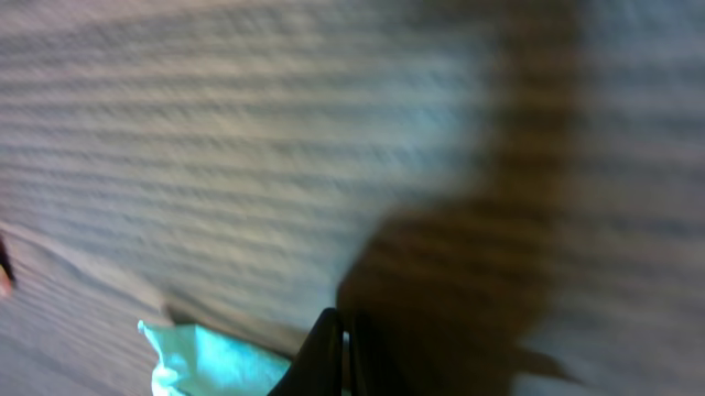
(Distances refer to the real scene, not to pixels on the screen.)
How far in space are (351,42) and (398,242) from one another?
0.045 meters

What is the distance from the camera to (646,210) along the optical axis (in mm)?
65

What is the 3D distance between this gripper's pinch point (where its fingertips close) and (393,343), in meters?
0.013

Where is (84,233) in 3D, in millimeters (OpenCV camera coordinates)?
(-96, 13, 128)

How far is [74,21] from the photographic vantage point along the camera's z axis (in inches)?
3.81

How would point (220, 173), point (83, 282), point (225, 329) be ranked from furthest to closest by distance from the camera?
point (83, 282) → point (225, 329) → point (220, 173)

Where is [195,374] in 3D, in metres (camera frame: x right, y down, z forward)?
(-0.053, 0.062, 0.123)

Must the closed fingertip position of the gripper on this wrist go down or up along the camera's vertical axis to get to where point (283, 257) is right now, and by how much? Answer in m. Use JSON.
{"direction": "up", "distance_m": 0.018}

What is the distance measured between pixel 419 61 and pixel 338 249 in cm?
4.8

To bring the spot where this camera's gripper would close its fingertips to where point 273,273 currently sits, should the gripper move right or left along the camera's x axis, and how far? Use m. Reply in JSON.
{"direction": "left", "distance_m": 0.021}

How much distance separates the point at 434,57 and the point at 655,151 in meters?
0.042

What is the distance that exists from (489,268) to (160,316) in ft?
0.373

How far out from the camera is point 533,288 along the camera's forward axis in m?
0.077

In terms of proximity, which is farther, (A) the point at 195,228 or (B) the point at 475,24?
(A) the point at 195,228

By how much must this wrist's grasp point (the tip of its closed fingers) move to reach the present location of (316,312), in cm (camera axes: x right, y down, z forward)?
(-0.9, -0.2, 0.6)

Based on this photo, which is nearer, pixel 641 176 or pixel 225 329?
pixel 641 176

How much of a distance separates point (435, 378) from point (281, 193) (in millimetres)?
64

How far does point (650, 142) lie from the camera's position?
0.200ft

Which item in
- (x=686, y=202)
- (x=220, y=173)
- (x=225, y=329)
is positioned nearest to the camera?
(x=686, y=202)

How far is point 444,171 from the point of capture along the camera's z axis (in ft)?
0.246

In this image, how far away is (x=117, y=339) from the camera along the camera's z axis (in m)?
0.143

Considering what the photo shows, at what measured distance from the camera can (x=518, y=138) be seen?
68 mm

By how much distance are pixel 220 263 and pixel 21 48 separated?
0.089 m

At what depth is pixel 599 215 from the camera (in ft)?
0.222

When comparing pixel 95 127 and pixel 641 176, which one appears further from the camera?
pixel 95 127

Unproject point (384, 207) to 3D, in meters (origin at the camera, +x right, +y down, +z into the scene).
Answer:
(0.008, 0.002, 0.083)

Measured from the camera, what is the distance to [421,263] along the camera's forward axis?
3.31 inches
